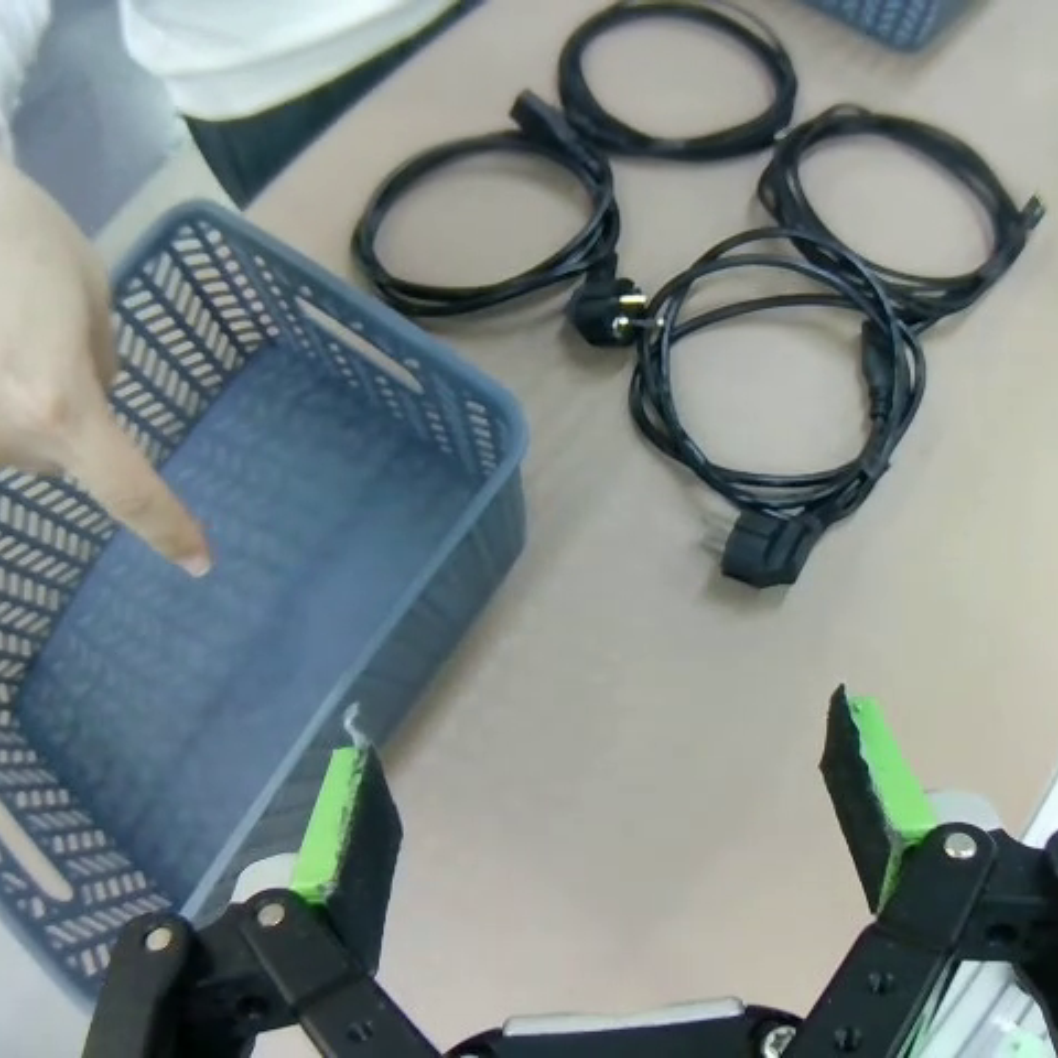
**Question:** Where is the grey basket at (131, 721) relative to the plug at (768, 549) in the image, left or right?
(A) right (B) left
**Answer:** B

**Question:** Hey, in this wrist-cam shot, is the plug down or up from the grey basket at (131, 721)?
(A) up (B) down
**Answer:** A

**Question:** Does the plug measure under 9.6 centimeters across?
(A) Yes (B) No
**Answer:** A

